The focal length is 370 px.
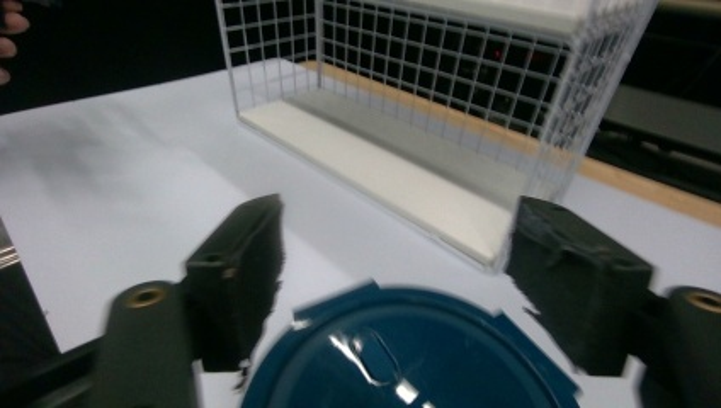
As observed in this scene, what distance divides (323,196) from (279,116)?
18.1cm

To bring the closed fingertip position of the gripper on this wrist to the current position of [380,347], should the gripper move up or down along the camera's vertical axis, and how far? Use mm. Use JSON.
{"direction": "down", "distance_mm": 63}

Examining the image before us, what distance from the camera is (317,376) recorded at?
17.0 centimetres

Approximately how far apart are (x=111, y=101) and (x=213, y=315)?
62.1 centimetres

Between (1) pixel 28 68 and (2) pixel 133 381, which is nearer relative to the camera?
(2) pixel 133 381

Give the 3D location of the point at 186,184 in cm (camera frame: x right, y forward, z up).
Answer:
(-18.6, 39.5, 2.2)

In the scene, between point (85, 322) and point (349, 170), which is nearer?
point (85, 322)

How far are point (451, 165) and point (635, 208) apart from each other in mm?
200

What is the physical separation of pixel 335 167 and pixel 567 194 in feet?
0.84

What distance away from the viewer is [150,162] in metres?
0.43

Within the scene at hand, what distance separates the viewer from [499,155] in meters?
0.45

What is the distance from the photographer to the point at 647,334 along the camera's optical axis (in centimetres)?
6.6

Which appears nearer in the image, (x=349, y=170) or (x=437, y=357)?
(x=437, y=357)

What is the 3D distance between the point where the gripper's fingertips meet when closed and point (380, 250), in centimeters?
22.0

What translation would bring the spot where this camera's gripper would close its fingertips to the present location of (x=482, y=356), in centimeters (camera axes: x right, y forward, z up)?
(5.1, 6.8, -6.6)

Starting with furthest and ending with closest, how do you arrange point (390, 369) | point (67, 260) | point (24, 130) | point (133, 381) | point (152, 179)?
point (24, 130) > point (152, 179) > point (67, 260) > point (390, 369) > point (133, 381)

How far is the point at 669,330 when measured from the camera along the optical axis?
2.41 inches

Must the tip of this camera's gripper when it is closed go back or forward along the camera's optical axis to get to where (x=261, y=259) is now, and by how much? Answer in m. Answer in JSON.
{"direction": "back", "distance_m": 0.030}

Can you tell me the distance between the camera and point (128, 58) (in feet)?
1.94

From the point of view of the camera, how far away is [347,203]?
38.3 cm

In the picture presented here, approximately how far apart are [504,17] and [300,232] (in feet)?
0.77

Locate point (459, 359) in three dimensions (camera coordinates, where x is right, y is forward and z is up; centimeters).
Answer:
(4.9, 18.0, -7.6)

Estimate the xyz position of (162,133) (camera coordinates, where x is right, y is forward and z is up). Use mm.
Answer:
(-258, 483, 94)

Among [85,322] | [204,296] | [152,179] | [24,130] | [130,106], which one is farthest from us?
[130,106]

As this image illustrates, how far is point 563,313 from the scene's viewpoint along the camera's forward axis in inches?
3.12

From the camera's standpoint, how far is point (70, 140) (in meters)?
0.46

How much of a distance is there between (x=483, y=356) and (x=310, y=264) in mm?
170
